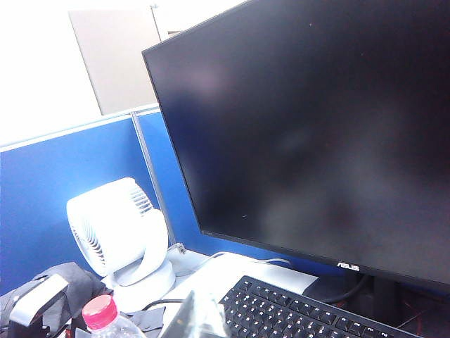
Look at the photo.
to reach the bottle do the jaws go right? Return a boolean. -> false
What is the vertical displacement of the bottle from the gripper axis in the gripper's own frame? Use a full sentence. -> According to the wrist camera, the bottle sits relative to the claw's center line at 0.183 m down.
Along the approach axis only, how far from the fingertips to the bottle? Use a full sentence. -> The approach-axis offset between the TCP and the bottle is 0.112 m.
